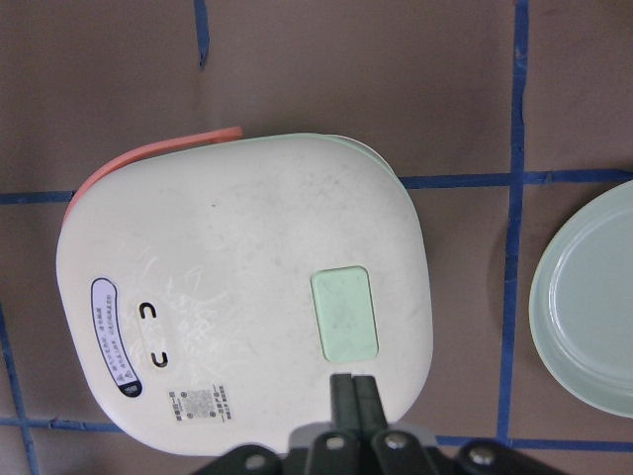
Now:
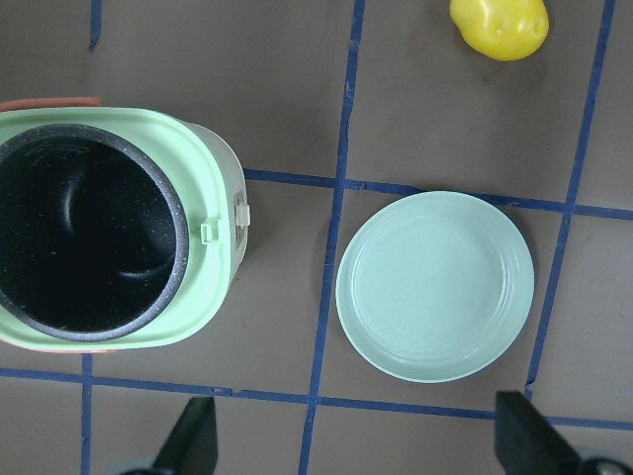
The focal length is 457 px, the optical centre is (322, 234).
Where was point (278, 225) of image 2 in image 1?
[441, 240]
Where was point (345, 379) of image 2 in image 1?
[542, 416]
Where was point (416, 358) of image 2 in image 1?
out of view
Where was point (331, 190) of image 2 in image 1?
[507, 188]
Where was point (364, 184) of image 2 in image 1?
[550, 175]
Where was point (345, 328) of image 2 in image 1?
[546, 361]
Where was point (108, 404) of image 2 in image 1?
hidden
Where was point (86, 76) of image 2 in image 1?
[200, 98]
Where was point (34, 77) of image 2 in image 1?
[144, 110]
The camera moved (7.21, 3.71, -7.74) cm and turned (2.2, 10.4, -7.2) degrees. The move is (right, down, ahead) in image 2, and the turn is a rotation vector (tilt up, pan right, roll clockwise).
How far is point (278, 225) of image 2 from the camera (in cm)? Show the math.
Same point in image 1: (441, 240)
Lens distortion: small
With the camera's turn undone = (441, 240) rotated by (-2.2, -10.4, 7.2) degrees = (353, 266)
Parallax in x = 353 - 278 = 75 px
Pixels from centre = 353 - 322 = 31 px
Depth = (focal length * move right - pixels from centre * move ahead) / parallax = (457 * 7.21 - 31 * (-7.74)) / 75 = (3294.97 - (-239.94)) / 75 = 3534.91 / 75 = 47.1 cm
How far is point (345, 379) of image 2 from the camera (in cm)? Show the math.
Same point in image 1: (542, 416)
Lens distortion: small
With the camera's turn undone = (542, 416) rotated by (-2.2, -10.4, 7.2) degrees = (426, 445)
Parallax in x = 426 - 345 = 81 px
Pixels from centre = 426 - 322 = 104 px
Depth = (focal length * move right - pixels from centre * move ahead) / parallax = (457 * 7.21 - 104 * (-7.74)) / 81 = (3294.97 - (-804.96)) / 81 = 4099.93 / 81 = 50.6 cm
